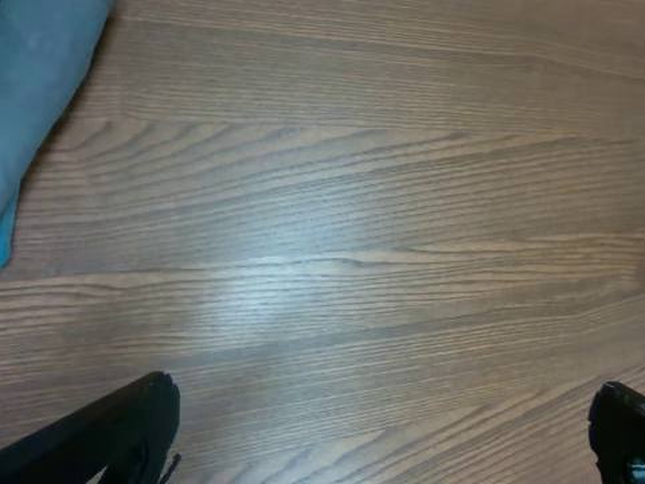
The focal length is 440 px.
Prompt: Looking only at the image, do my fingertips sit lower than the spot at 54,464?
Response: No.

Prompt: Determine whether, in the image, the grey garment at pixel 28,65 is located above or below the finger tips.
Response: In the image, the grey garment at pixel 28,65 is above the finger tips.

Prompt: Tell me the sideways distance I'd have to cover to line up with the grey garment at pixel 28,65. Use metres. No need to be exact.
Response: Roughly 0.23 m left for the grey garment at pixel 28,65.

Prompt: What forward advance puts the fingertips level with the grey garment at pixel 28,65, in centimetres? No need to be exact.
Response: 23 cm more.

